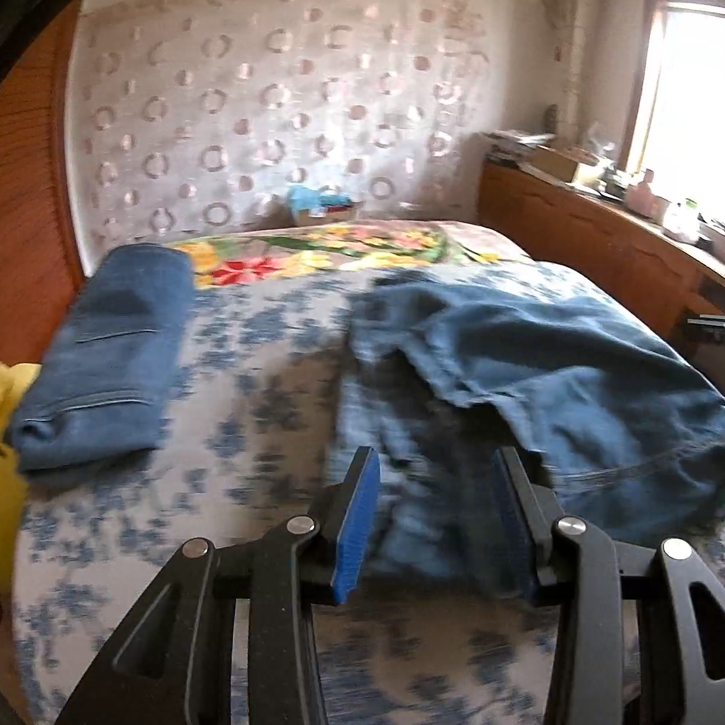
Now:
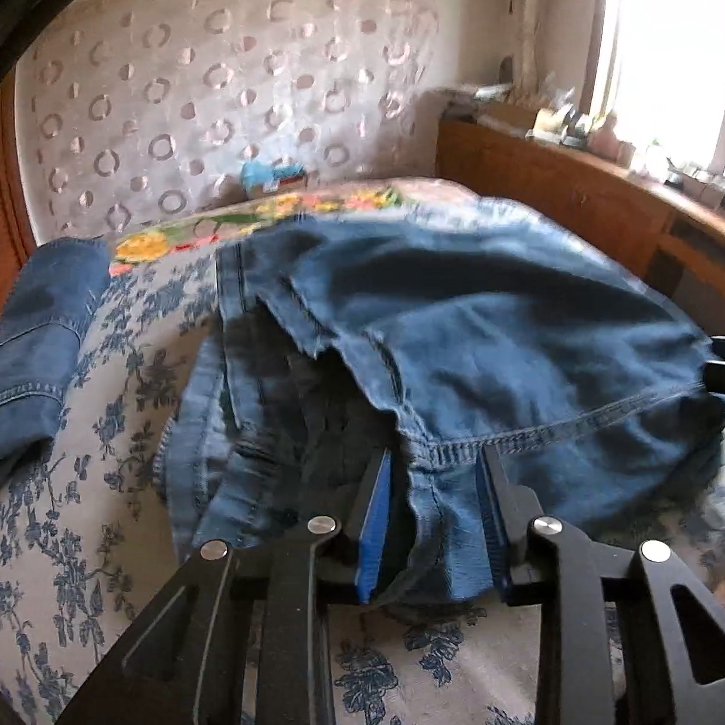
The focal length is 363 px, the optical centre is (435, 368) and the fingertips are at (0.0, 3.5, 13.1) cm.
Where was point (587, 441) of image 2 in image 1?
[648, 479]
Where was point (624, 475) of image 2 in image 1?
[669, 505]
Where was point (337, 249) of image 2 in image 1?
[461, 314]
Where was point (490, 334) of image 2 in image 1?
[585, 398]
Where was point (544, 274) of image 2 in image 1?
[616, 348]
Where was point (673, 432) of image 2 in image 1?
[705, 474]
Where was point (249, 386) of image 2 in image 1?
[397, 425]
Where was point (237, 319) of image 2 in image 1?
[374, 363]
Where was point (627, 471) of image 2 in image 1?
[671, 502]
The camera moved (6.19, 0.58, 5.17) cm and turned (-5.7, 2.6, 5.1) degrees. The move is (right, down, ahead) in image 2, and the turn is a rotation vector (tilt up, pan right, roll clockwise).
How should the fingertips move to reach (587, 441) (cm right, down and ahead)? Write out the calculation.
Match in image 1: (648, 479)
Lens distortion: too large to triangulate
Estimated depth: about 15.1 cm
Right of the camera: about 6.9 cm
Down from the camera: about 3.3 cm
From the fingertips = (right, down, depth) - fingertips = (6.9, 3.3, 15.1) - (0.0, 3.5, 13.1) = (6.9, -0.2, 2.0) cm
If I closed now, would that point be between the fingertips? no
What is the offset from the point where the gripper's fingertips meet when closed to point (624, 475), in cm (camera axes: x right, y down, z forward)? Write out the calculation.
Match in image 1: (669, 505)
Lens distortion: too large to triangulate
Estimated depth: about 14.7 cm
Right of the camera: about 8.8 cm
Down from the camera: about 5.0 cm
From the fingertips = (right, down, depth) - fingertips = (8.8, 5.0, 14.7) - (0.0, 3.5, 13.1) = (8.8, 1.5, 1.6) cm
If I closed now, would that point be between the fingertips? no
